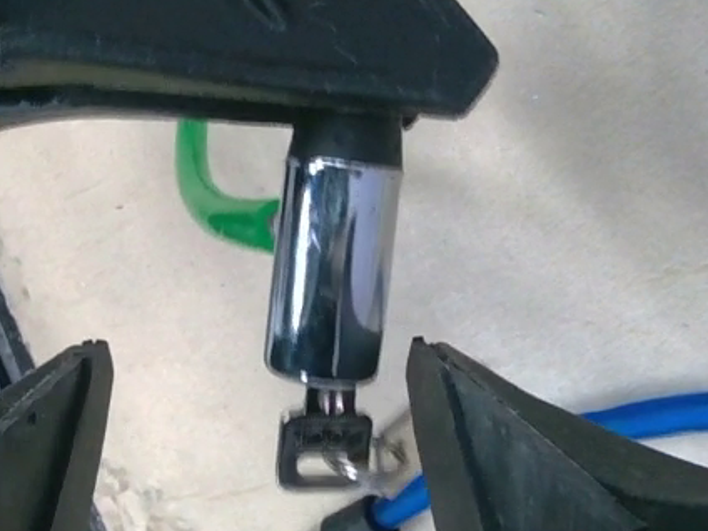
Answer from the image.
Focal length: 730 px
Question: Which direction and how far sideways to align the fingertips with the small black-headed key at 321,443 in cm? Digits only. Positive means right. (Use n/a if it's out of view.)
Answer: 1.1

